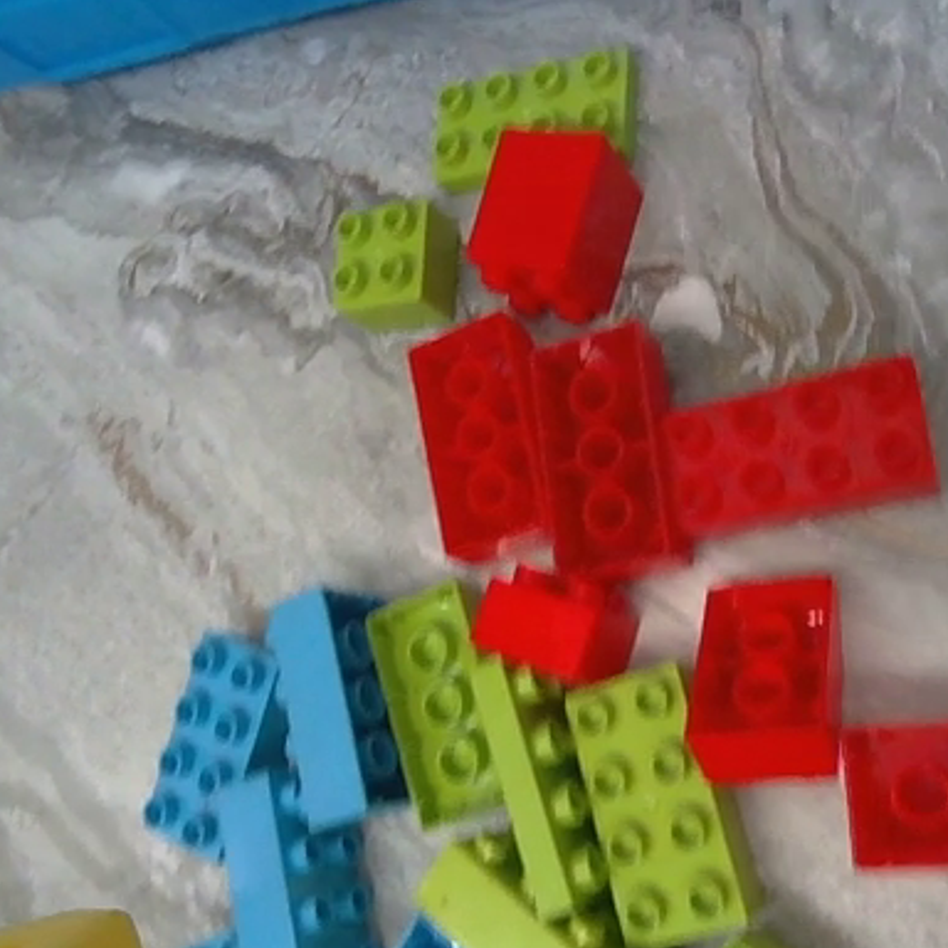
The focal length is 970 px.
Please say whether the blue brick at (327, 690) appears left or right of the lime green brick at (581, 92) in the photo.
left
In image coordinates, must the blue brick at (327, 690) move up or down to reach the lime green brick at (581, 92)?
up
